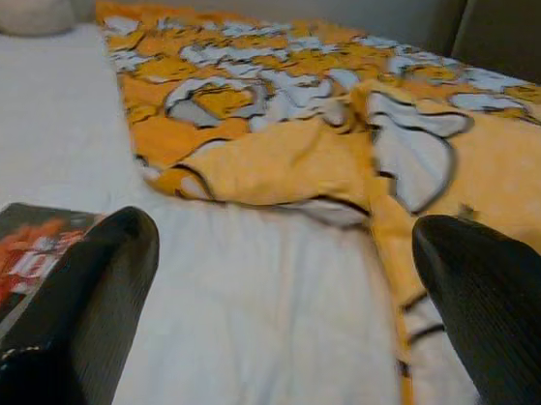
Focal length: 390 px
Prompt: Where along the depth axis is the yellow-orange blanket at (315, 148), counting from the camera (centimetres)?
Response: Approximately 42.7 centimetres.

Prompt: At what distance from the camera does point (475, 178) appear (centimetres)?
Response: Approximately 36.1 centimetres.

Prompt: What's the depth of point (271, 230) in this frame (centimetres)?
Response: Approximately 36.9 centimetres.

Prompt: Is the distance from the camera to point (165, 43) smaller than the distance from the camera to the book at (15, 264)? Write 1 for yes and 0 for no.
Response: 0

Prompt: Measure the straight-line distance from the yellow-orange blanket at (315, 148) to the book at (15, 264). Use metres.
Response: Approximately 0.297 metres.

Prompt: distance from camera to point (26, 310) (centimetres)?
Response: Approximately 6.0 centimetres.

